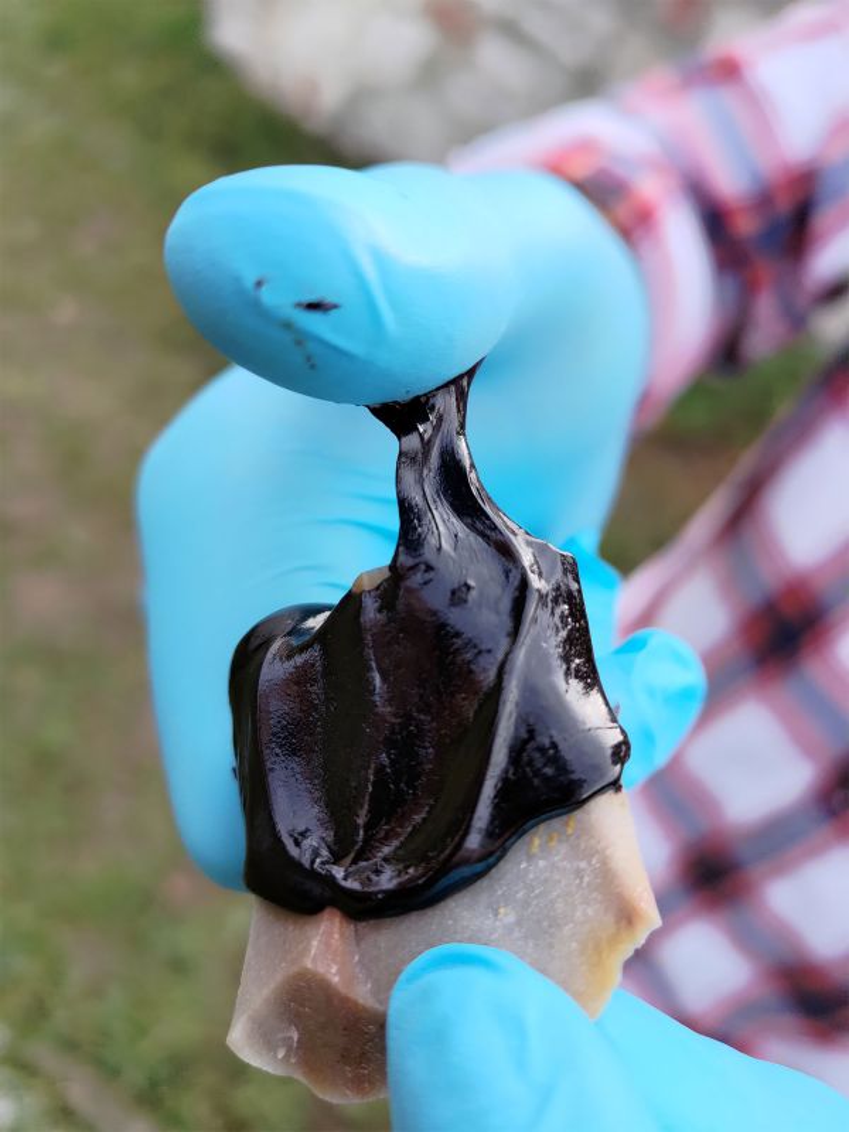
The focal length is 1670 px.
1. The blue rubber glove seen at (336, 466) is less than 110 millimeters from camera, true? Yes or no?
No
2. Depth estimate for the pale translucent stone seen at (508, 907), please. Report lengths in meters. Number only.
0.175
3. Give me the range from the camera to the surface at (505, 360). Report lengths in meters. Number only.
0.218
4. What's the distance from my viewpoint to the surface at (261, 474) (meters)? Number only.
0.217
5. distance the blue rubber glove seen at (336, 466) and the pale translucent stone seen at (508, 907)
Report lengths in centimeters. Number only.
6.7
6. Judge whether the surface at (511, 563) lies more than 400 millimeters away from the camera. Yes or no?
No
